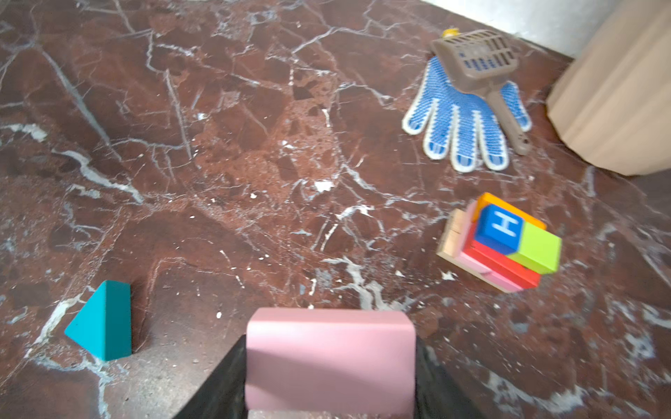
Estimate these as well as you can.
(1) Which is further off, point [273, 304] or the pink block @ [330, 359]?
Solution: Point [273, 304] is deeper.
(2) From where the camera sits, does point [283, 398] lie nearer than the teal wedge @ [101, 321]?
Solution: Yes.
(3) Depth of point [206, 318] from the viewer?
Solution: It's roughly 21.6 centimeters from the lens.
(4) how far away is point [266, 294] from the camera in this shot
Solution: Maybe 22.6 centimeters.
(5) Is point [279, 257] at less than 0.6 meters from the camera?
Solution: Yes.
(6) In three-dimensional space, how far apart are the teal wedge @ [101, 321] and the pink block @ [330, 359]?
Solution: I get 20.6 centimeters.
